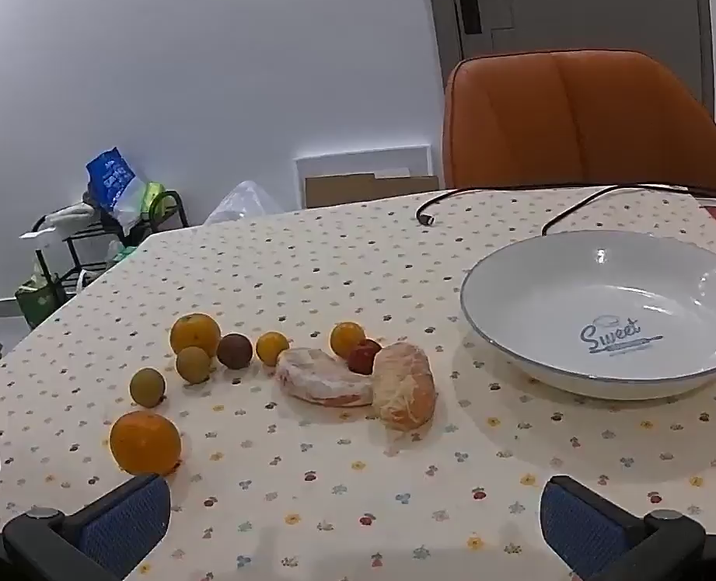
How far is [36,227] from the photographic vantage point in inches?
81.94

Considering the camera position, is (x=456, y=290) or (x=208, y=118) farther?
(x=208, y=118)

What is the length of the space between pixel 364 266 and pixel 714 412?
1.121ft

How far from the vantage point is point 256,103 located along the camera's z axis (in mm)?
1909

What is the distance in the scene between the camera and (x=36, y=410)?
0.411m

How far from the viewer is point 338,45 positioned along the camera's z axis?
5.819ft

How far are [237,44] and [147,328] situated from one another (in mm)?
1598

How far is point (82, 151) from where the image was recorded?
210.2 centimetres

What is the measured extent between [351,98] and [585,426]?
1.704 metres

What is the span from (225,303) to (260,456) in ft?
0.750

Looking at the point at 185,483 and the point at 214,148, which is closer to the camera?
the point at 185,483

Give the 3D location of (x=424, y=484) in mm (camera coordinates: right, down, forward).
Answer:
(34, 99, 285)

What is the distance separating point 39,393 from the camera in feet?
1.429

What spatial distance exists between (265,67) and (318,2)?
0.936 feet

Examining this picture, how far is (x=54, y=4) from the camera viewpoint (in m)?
1.840

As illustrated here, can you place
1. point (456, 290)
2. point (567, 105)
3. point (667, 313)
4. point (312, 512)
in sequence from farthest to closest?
point (567, 105) > point (456, 290) > point (667, 313) > point (312, 512)

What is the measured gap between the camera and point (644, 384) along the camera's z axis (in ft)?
0.890

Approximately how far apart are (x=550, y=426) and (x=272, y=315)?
0.861 feet

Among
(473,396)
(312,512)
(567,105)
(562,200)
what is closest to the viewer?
(312,512)

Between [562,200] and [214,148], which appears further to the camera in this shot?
[214,148]

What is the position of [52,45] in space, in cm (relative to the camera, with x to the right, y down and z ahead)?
(-119.1, -99.3, 191.9)

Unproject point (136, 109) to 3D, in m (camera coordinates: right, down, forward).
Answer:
(-0.819, -0.690, 1.987)

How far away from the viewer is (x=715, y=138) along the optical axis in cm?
75.0
